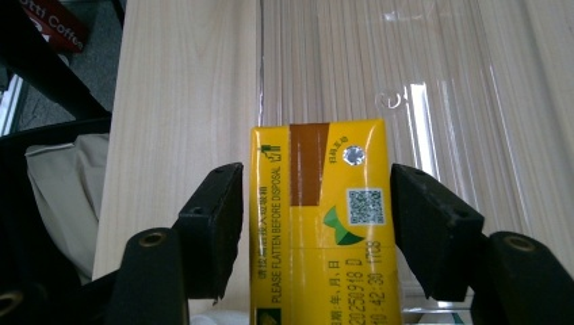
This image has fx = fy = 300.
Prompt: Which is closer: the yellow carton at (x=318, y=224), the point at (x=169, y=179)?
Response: The yellow carton at (x=318, y=224)

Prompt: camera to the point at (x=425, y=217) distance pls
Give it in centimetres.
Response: 7.4cm

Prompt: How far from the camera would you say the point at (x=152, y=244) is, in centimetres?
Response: 6.3cm

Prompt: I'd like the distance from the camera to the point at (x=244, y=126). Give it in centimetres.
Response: 21.3cm

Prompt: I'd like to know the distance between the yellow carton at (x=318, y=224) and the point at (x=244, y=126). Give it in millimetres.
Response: 147mm

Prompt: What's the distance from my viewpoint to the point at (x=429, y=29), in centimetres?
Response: 22.5cm

